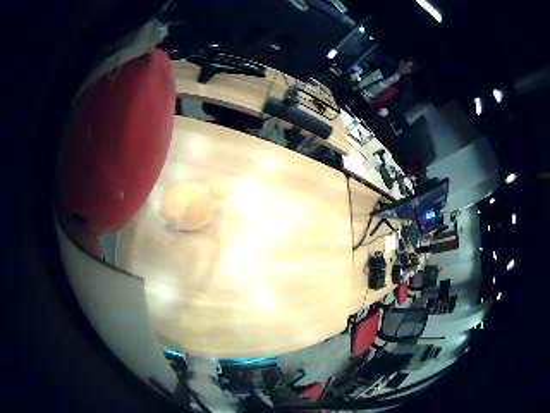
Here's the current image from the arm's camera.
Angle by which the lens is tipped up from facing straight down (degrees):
26°
